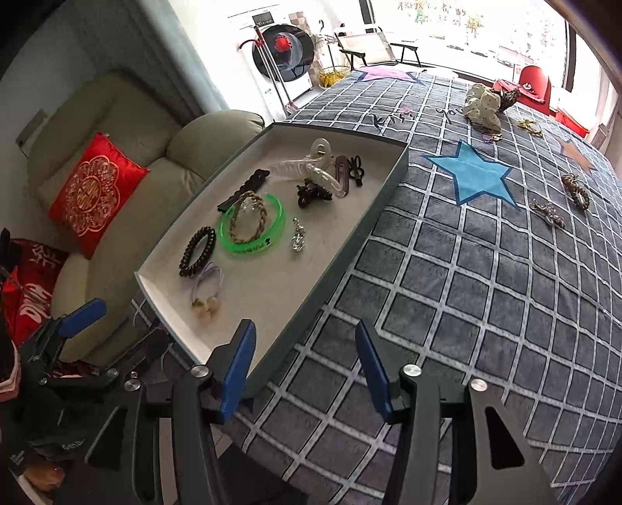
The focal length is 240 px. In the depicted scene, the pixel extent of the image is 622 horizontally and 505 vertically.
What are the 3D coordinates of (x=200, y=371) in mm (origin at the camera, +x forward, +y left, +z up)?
(75, 38, -38)

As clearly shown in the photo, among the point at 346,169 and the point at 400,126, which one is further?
the point at 400,126

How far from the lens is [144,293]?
0.22 meters

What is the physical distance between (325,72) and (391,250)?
86.60 inches

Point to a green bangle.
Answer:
[249,245]

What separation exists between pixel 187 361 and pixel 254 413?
0.289ft

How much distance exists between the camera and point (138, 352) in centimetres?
11.0

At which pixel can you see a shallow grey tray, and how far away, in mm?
(272, 291), 216 mm

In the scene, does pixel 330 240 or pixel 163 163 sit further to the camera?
pixel 163 163

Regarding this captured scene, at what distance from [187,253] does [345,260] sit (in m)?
0.19

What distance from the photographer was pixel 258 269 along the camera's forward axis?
231 millimetres

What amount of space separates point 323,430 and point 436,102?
51.2 cm

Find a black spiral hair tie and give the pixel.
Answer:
(208,237)

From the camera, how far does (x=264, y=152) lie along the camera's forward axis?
0.33 meters

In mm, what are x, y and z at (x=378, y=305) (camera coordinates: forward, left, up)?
(188, -61, -32)

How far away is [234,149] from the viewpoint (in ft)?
1.76

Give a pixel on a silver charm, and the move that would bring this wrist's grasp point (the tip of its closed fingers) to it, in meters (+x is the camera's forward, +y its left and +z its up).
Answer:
(298,235), offset (0.104, 0.007, 0.066)

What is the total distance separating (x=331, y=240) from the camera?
22.5 cm

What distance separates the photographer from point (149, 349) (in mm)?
117

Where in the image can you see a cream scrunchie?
[484, 103]

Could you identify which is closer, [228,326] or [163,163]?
[228,326]

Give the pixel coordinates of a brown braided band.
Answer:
[577, 190]

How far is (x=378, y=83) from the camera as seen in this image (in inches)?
15.72
